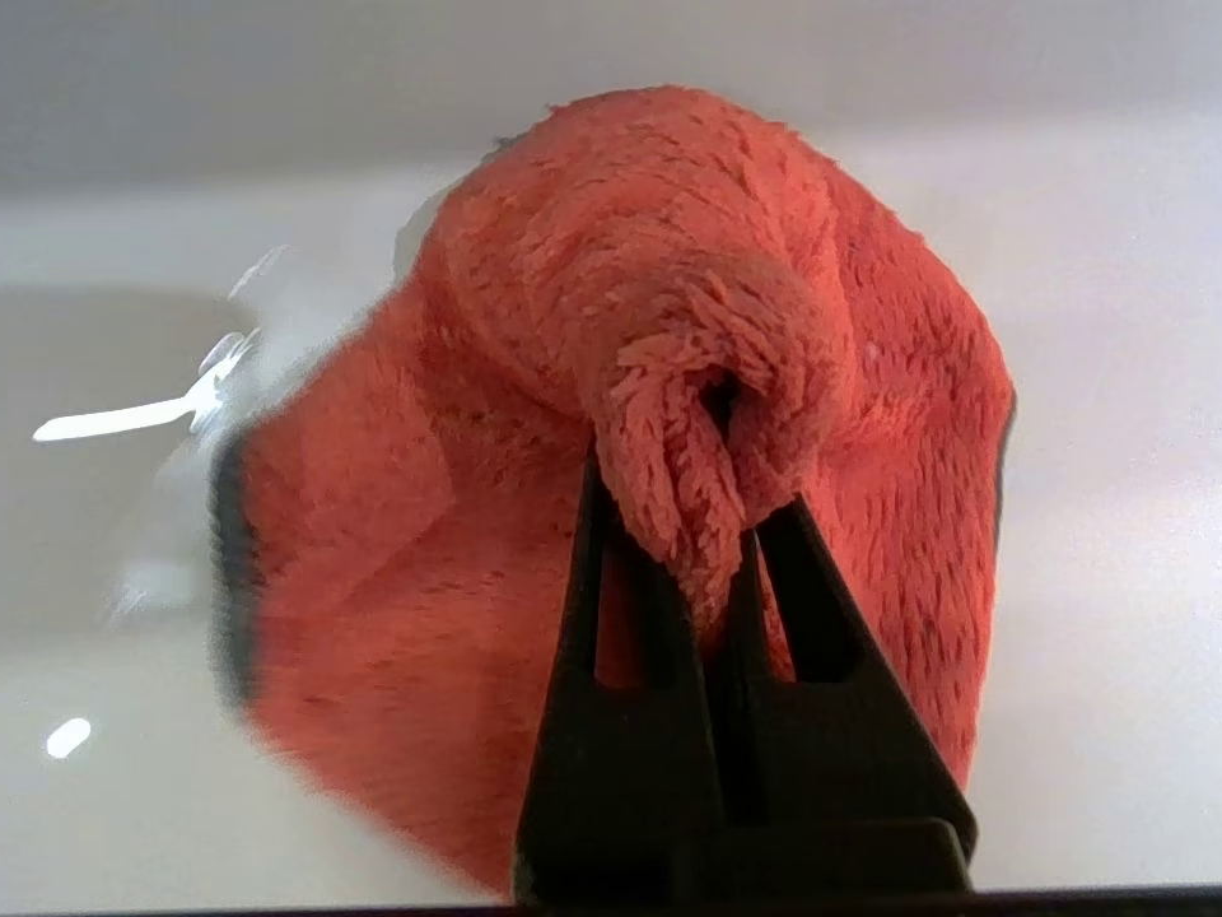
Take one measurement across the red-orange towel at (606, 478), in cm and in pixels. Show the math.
Physical size ≈ 13.7 cm
Edge pixels: (249, 562), (1009, 385)
Size in the image = √((1009 − 249)² + (562 − 385)²) = 780 px
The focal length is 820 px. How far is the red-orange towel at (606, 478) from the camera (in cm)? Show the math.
Depth = focal length × physical size ÷ size in the image = 820 × 13.7 ÷ 780 = 14.4 cm
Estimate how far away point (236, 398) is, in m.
0.140
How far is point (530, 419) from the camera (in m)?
0.134
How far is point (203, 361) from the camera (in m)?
0.139
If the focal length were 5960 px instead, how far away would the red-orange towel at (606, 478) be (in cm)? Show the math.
Depth = focal length × physical size ÷ size in the image = 5960 × 13.7 ÷ 780 = 104.7 cm
